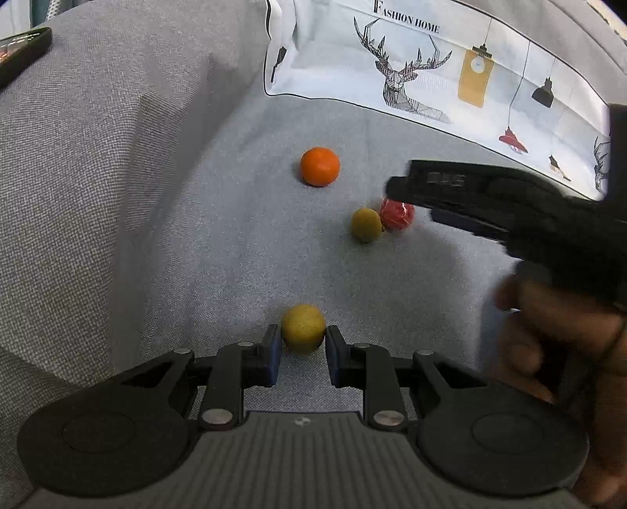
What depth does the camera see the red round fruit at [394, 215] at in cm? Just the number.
23.9
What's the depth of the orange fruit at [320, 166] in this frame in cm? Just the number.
25.2
